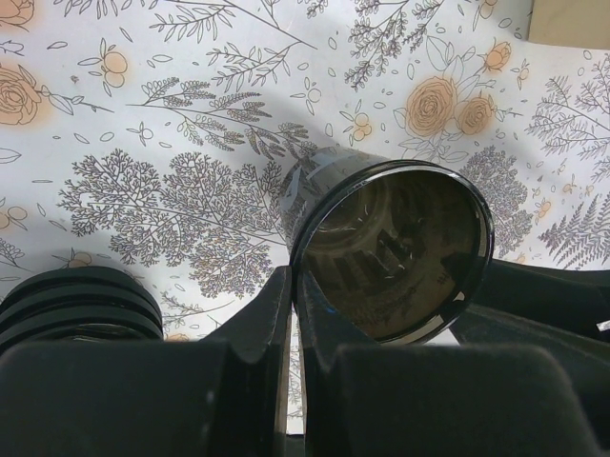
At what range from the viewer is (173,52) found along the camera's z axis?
18.6cm

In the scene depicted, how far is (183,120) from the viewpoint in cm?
20.4

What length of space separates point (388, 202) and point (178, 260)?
13.9 centimetres

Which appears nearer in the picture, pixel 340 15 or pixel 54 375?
pixel 54 375

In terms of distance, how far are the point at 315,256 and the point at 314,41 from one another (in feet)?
0.390

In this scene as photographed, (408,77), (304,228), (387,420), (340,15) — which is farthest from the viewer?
(408,77)

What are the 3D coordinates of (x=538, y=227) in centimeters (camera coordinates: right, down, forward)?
(23.0, -0.5, 35.4)

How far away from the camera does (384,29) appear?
21.4 cm

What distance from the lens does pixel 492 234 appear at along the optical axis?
155 millimetres

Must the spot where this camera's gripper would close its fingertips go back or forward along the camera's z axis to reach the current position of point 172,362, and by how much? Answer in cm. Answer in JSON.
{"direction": "back", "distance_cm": 11.8}

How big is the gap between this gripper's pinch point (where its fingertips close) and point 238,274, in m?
0.125

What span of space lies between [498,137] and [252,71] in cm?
19.6

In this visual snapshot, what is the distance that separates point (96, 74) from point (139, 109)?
24 millimetres

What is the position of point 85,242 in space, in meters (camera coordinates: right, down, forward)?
(-0.126, 0.006, 0.220)

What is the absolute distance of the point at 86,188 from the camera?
20.5cm

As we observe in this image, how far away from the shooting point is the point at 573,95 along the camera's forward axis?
0.286 m

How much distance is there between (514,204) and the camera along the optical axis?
32.7 centimetres

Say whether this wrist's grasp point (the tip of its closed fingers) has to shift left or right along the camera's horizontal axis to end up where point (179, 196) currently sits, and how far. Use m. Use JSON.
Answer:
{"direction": "left", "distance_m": 0.070}

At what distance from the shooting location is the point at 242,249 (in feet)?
0.846

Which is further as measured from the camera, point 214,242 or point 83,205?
point 214,242

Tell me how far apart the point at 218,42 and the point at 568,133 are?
0.948 feet

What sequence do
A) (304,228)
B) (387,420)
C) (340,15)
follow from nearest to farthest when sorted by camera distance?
(387,420) → (304,228) → (340,15)

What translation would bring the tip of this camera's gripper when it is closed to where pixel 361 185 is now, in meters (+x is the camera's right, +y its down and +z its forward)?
(0.025, -0.035, -0.014)

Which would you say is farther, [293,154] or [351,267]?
[293,154]

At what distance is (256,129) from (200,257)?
93mm

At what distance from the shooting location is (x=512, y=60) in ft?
0.829

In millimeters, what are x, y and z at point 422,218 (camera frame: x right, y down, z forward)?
(63, -7, 188)
